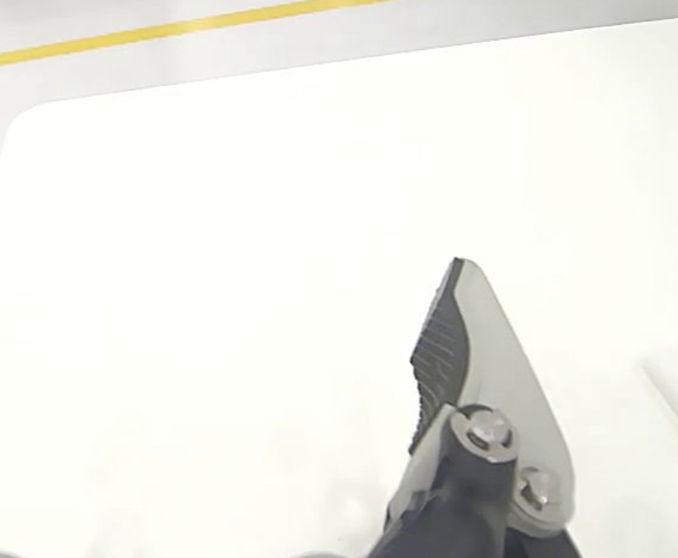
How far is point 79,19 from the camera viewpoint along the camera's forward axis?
1929mm

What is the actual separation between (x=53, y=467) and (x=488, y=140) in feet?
1.068

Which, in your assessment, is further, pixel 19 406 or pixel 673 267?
pixel 673 267

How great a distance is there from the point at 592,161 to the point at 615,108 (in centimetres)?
6.0

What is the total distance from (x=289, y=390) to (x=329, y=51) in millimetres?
1662

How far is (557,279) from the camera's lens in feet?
1.096

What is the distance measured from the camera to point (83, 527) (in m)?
0.237

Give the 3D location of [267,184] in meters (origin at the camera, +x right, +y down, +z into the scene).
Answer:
(-0.044, -0.061, 0.370)

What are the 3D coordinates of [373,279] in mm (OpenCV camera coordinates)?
(18, 0, 328)

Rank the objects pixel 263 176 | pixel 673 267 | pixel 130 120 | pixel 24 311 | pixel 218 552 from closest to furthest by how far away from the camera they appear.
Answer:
pixel 218 552 < pixel 24 311 < pixel 673 267 < pixel 263 176 < pixel 130 120

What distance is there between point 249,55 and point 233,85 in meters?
1.456

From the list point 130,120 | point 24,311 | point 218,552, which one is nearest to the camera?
point 218,552

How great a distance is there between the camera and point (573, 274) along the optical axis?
33.6 centimetres

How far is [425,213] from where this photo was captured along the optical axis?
1.183ft

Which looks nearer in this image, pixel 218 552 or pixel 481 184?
pixel 218 552

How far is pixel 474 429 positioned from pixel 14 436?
0.244m

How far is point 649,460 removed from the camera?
278mm

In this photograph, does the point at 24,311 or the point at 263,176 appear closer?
the point at 24,311

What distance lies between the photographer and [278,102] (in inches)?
16.64

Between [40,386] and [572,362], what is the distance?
25.9 cm

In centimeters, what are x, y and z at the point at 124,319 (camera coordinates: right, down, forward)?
(-11.5, 2.4, 30.2)

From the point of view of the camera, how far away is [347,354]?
0.983 feet

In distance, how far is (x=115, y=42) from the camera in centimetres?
181.7
